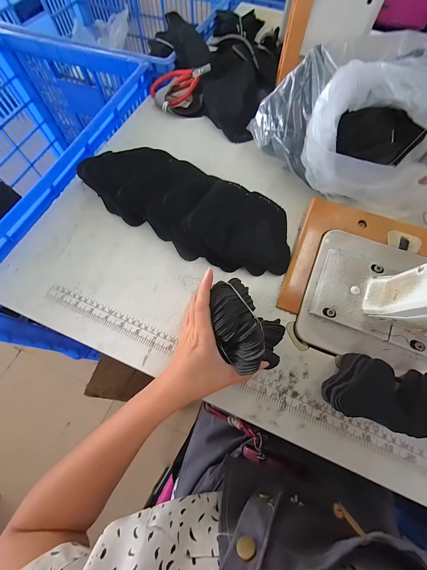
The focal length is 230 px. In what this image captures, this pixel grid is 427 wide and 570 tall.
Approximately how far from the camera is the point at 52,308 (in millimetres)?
328

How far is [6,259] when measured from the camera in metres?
0.36

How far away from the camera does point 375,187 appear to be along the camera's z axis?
35.5 cm

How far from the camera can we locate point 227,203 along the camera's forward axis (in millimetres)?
332

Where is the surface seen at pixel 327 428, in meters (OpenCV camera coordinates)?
(0.137, 0.171, 0.275)

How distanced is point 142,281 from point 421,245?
416mm

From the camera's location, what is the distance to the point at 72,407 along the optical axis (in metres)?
1.21

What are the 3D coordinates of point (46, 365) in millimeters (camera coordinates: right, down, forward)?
(-839, 402, 1150)

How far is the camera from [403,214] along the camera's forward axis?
1.196 ft

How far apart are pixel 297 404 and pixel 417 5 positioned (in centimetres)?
178.1

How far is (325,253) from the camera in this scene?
33.8cm

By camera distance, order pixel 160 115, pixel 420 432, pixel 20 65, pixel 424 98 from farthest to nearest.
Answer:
pixel 20 65 → pixel 160 115 → pixel 424 98 → pixel 420 432

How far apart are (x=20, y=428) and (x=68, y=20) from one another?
172.9 centimetres

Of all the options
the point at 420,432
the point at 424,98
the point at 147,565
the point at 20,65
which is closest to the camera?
the point at 147,565

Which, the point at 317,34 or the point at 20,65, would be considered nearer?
the point at 317,34

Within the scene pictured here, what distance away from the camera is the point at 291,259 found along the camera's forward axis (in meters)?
0.35

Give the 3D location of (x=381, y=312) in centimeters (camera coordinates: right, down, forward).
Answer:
(21.0, 3.4, 28.6)

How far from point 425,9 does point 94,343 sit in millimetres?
1815

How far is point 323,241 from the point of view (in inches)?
13.59

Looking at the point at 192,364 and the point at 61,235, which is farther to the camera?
the point at 61,235

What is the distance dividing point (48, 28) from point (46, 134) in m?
0.40

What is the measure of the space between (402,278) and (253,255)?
18.0 cm
